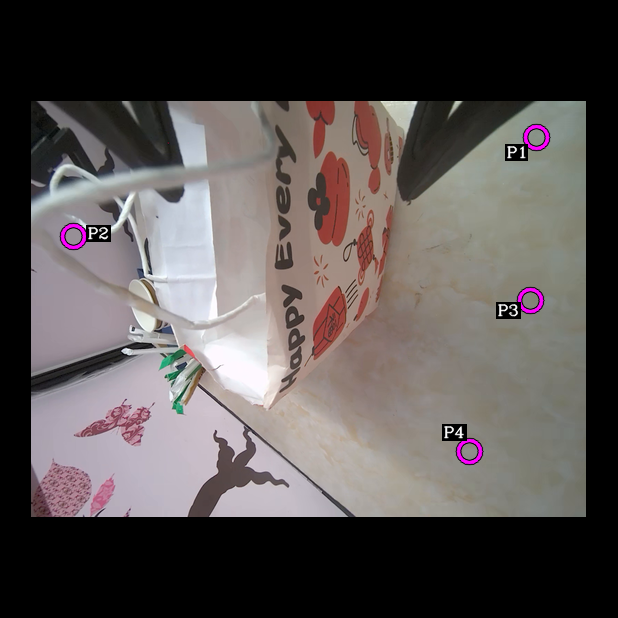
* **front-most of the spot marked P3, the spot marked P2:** The spot marked P3.
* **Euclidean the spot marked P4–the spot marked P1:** 35.1 cm.
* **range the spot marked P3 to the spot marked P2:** 102.5 cm.
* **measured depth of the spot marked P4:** 33.2 cm.
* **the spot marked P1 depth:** 24.0 cm.
